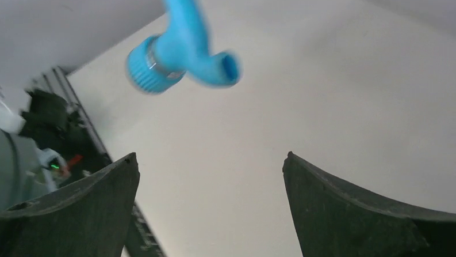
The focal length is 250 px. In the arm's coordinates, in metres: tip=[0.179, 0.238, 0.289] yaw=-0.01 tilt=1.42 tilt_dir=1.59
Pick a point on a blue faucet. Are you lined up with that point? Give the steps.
Blue faucet: at (172, 54)
Spot straight below the gripper: (244, 230)
Offset right in the image ≈ -0.018 m
Offset up in the image ≈ 0.052 m
Image right, in the arm's axes = (cos(yaw), sin(yaw)) = (cos(-0.01), sin(-0.01)) = (1.000, -0.010)
Image up, in the arm's axes = (-sin(yaw), cos(yaw)) = (0.010, 1.000)
Move = offset right × image right + offset up × image up = -0.018 × (1.000, -0.010) + 0.052 × (0.010, 1.000) = (-0.017, 0.052) m
New position = tip + move = (0.179, 0.238) + (-0.017, 0.052) = (0.162, 0.290) m
Distance to move = √((-0.017)² + 0.052²) = 0.055 m
Lined up (within 0.02 m)? 0.055 ≥ 0.02, so no
